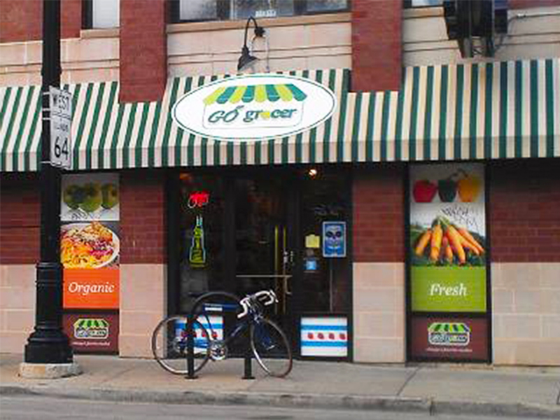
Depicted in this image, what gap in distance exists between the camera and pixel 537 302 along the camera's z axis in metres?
10.9

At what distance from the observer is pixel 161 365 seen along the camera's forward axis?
10812 millimetres

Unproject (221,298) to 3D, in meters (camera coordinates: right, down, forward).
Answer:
(-0.76, 1.16, 11.44)

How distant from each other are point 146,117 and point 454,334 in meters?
4.97

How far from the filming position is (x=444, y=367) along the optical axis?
11.1m

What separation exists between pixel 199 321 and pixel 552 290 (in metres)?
4.41

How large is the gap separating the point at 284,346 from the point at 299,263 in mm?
1383

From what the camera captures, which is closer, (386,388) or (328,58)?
(386,388)

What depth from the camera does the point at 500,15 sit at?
10.4 meters

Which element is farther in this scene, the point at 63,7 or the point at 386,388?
the point at 63,7

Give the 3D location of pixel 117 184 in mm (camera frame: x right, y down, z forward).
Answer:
(-2283, -358, 12281)

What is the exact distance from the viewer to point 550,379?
10289 millimetres

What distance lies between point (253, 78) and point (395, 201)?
2538mm

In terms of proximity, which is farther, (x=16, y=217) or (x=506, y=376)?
(x=16, y=217)

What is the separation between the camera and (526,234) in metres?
10.9

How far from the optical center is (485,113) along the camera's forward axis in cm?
1068

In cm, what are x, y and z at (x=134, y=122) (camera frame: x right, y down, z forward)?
(-196, -118, 1180)

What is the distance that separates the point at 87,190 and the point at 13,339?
2355mm

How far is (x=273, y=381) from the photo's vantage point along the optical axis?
10047mm

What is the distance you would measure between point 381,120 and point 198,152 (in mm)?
2364

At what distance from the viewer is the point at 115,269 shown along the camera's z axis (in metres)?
12.3
